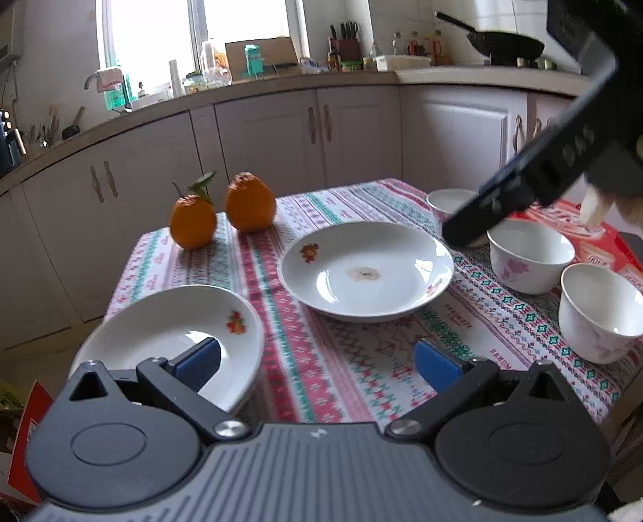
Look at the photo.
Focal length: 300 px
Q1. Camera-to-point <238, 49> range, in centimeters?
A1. 111.2

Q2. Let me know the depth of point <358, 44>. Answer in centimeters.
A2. 123.1

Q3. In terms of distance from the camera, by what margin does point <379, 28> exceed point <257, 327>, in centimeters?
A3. 86.4

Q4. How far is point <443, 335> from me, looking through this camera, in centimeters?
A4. 24.0

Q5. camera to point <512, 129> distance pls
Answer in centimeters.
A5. 65.2

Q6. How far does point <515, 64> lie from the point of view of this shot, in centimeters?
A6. 64.9

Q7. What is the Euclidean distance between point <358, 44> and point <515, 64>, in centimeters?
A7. 88.3

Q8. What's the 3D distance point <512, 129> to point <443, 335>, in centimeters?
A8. 75.7

